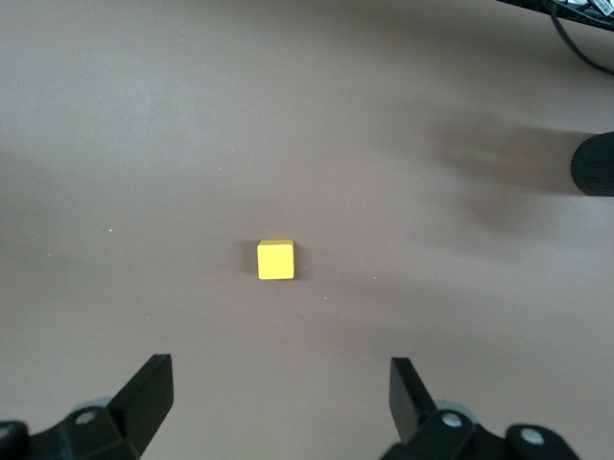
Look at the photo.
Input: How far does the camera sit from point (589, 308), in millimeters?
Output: Approximately 600 mm
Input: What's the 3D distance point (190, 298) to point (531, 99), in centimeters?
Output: Approximately 60.6 cm
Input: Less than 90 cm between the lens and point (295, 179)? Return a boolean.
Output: True
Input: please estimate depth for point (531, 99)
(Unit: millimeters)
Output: Approximately 557 mm
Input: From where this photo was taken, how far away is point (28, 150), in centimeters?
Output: Approximately 54.5 cm
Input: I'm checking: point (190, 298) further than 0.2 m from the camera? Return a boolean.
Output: True
